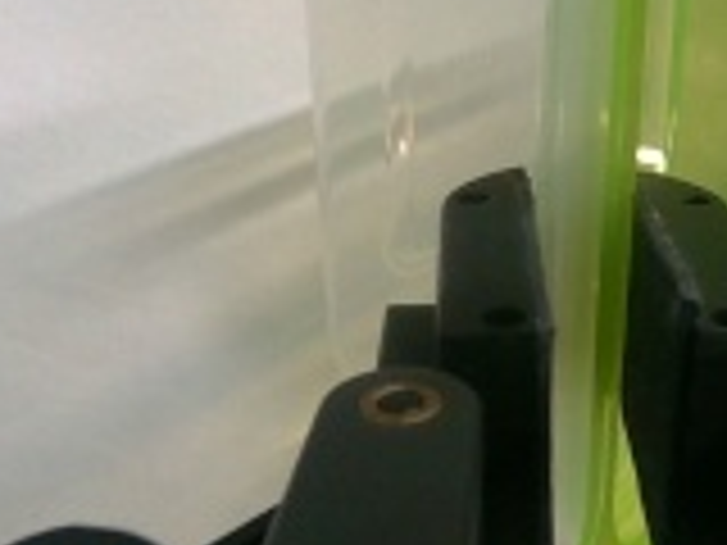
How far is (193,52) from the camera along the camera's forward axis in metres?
0.180

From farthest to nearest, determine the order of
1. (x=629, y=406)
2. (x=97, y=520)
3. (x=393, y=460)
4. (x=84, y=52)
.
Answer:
(x=84, y=52) > (x=97, y=520) > (x=629, y=406) > (x=393, y=460)

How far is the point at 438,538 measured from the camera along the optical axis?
0.061 metres

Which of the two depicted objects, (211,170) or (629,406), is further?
(211,170)

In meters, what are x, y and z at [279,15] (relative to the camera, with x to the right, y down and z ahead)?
(-0.016, -0.050, 0.197)

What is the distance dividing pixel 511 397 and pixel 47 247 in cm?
9.1

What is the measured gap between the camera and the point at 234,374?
0.160 m

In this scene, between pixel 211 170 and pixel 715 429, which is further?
pixel 211 170

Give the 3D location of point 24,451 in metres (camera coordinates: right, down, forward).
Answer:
(-0.044, 0.024, 0.137)

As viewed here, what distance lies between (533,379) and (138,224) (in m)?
0.094

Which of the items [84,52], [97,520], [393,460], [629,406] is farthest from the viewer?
[84,52]

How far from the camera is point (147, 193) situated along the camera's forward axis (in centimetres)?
16.4

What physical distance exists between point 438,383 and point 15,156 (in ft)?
0.321

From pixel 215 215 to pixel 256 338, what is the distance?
0.072ft

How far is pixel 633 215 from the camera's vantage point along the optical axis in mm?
103

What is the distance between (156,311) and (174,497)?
2.8 centimetres

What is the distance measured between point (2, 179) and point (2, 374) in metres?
0.029

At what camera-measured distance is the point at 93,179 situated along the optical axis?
159 millimetres

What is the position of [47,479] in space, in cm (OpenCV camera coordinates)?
(-4.1, 2.7, 13.7)

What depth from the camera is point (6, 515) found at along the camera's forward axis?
133 millimetres

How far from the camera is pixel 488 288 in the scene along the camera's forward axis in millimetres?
88

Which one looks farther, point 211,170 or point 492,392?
point 211,170

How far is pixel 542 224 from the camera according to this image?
0.345 ft
